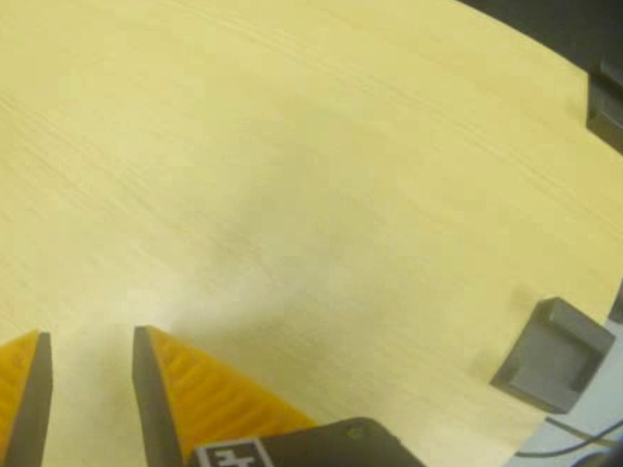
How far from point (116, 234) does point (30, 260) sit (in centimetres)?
4.9

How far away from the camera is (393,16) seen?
11.57 inches

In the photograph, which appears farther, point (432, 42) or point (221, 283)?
point (432, 42)

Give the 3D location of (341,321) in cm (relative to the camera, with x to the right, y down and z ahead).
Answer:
(1.7, 4.7, 22.5)

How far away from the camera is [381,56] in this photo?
27.9 centimetres

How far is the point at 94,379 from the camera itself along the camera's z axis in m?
0.20

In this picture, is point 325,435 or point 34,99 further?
point 34,99

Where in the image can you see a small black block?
(553, 350)

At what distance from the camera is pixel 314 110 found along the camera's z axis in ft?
0.85

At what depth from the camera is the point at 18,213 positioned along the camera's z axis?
213 mm

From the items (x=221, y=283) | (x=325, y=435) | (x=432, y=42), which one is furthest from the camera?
(x=432, y=42)

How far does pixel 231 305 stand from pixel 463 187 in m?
0.15

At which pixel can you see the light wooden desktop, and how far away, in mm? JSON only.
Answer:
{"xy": [166, 161], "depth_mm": 236}

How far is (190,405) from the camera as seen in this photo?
108mm

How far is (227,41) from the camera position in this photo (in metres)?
0.27

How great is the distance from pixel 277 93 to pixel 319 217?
0.09 meters

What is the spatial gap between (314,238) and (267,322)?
0.05 metres

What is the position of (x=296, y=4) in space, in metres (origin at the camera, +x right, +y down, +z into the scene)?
(0.004, -0.170, 0.285)

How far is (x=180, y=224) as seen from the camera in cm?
22.6
